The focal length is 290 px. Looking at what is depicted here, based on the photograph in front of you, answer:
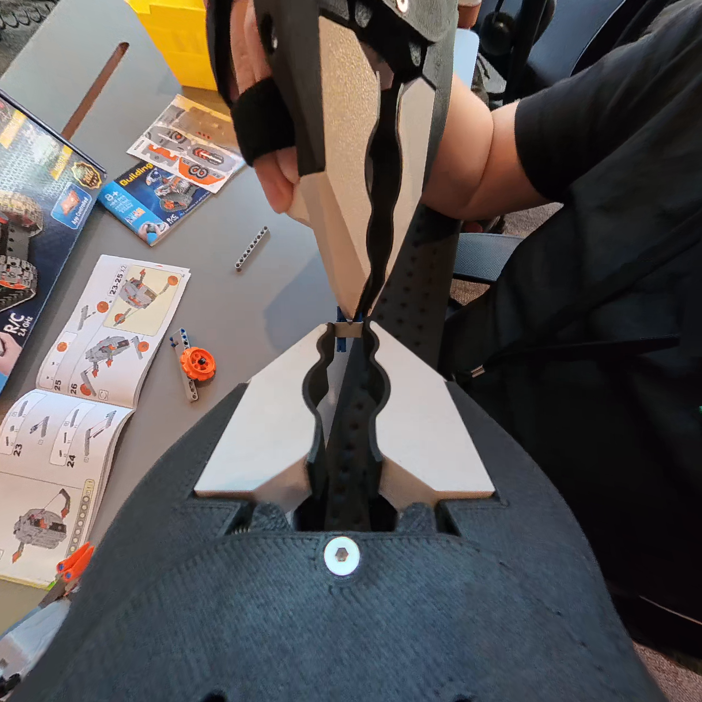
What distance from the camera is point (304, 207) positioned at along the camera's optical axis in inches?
5.15

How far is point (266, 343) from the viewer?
35.9 cm

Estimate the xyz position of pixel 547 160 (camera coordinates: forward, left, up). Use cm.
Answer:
(28.5, -19.0, 18.4)

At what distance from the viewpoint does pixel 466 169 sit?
30.8 centimetres

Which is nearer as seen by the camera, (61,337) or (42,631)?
(42,631)

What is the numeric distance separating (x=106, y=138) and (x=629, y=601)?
0.823 meters

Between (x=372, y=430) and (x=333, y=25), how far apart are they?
12.3cm

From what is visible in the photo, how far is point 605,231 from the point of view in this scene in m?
0.227

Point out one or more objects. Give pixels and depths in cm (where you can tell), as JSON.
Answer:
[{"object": "loose grey beam", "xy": [252, 249], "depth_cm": 38.8}, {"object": "product box", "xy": [38, 208], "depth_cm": 34.2}, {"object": "blue pin", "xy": [340, 343]}, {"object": "open instruction booklet", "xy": [76, 380], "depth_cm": 33.9}, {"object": "grey table", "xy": [227, 304], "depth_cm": 37.4}, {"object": "sticker sheet", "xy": [190, 152], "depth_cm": 43.7}]

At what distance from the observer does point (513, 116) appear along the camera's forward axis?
0.973ft

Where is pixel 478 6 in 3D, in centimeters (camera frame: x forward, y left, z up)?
(53.1, -23.0, 62.1)

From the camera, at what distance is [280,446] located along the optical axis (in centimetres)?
7.4

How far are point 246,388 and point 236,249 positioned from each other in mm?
357

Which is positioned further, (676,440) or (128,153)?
(128,153)

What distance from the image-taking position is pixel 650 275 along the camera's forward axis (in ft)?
0.650

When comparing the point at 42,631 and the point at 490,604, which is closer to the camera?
the point at 490,604

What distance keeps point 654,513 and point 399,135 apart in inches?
10.23

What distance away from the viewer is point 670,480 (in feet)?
0.566
